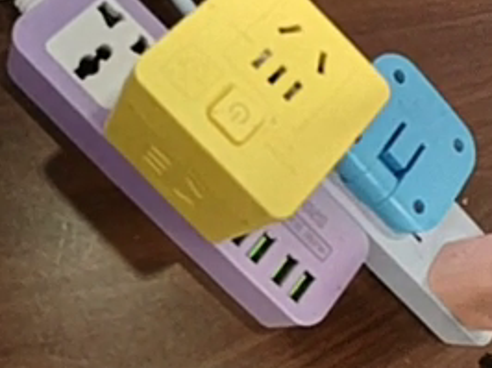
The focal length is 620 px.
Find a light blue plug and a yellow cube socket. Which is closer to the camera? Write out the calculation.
Light blue plug: pixel (407, 167), depth ≈ 24.2 cm
Yellow cube socket: pixel (235, 115), depth ≈ 16.6 cm
Comparison: 16.6 < 24.2
Closer: yellow cube socket
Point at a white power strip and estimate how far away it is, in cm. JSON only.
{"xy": [400, 259], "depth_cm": 24.8}
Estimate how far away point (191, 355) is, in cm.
23.7
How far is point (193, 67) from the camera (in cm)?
16.7
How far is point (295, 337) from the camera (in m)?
0.253
